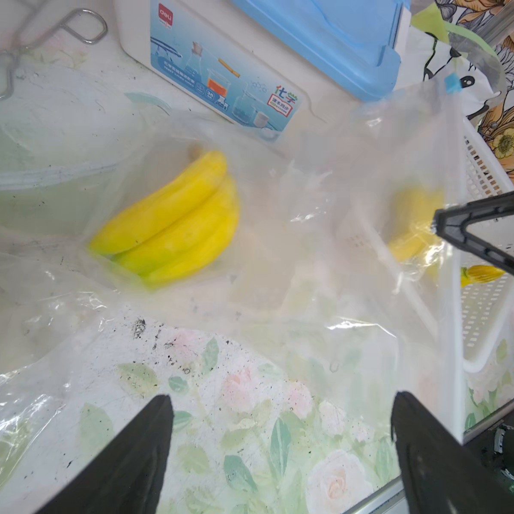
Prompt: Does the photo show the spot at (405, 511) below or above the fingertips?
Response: below

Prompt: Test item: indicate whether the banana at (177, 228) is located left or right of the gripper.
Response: left

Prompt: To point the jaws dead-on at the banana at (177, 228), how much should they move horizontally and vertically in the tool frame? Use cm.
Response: 10.8 to the left, 2.5 down

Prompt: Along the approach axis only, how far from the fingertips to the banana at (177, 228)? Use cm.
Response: 20.2

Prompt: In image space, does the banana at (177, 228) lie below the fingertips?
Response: no

